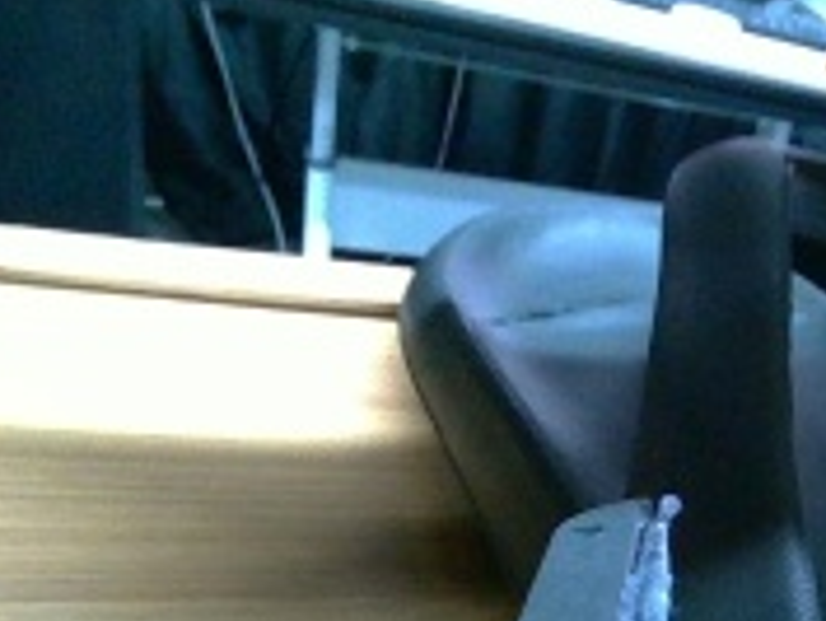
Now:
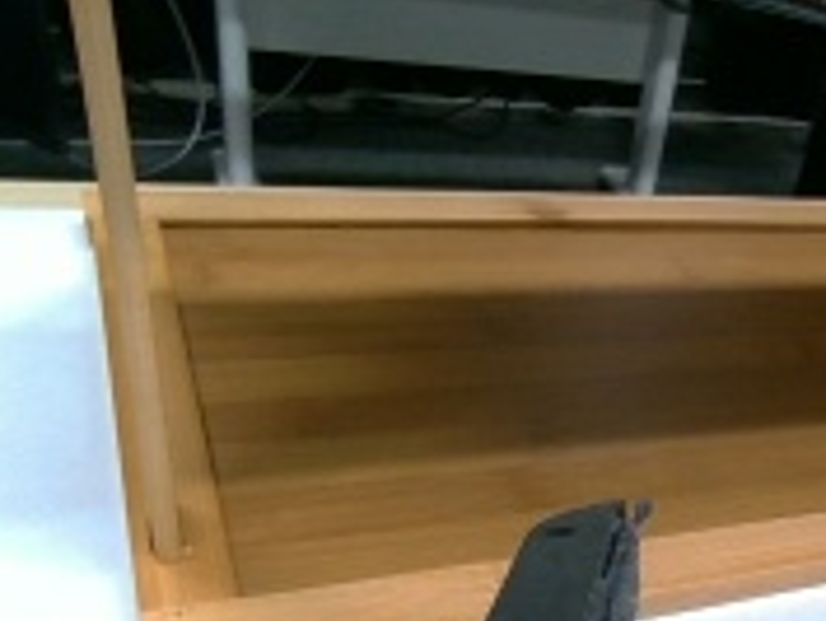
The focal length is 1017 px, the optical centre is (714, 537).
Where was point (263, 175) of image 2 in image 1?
hidden
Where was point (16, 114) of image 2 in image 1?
hidden
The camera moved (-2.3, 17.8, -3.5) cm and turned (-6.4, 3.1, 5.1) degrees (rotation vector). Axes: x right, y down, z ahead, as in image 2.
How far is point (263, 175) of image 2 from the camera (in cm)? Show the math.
In image 1: hidden, so can't triangulate
Depth ≈ 177.0 cm
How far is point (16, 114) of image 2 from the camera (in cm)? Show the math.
In image 1: hidden, so can't triangulate
Depth ≈ 151.7 cm
